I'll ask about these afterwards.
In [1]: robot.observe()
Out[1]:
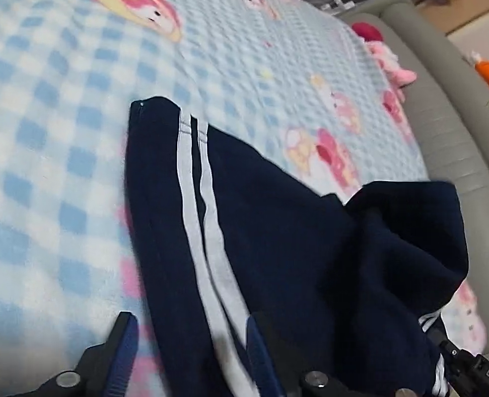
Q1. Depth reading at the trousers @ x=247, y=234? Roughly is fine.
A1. Approximately 177 millimeters

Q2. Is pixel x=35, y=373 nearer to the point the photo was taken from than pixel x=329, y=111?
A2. Yep

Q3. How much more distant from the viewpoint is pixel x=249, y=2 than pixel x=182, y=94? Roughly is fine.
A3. Approximately 413 millimeters

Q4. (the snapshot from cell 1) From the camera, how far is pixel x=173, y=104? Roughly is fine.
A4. Approximately 180 millimeters

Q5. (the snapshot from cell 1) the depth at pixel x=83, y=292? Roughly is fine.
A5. Approximately 100 millimeters

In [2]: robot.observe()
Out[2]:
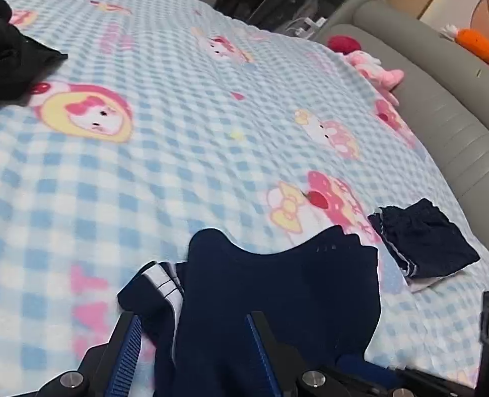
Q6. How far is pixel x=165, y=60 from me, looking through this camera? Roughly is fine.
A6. Approximately 487 millimeters

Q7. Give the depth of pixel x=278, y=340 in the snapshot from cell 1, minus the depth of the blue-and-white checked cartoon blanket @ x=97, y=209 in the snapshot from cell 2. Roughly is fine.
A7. -91 millimeters

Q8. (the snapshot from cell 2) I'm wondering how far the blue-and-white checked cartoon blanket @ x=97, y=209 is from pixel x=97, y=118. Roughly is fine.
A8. Approximately 121 millimeters

